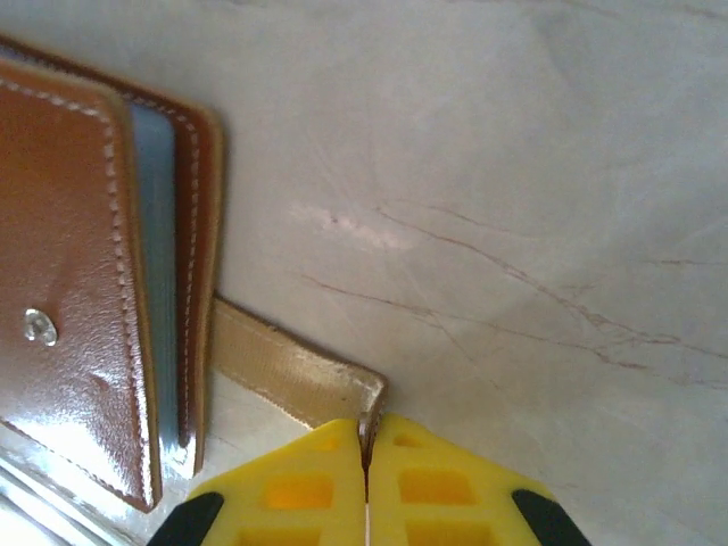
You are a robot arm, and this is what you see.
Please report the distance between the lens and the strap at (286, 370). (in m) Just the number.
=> 0.099
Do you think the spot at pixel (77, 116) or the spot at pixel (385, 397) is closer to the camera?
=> spot at pixel (77, 116)
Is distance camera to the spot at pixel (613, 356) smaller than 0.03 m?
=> No.
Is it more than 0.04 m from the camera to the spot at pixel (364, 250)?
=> Yes.
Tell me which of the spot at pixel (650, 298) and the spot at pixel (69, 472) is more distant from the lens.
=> spot at pixel (69, 472)
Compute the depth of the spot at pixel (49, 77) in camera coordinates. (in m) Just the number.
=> 0.066
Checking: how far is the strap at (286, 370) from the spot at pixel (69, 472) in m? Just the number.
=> 0.145
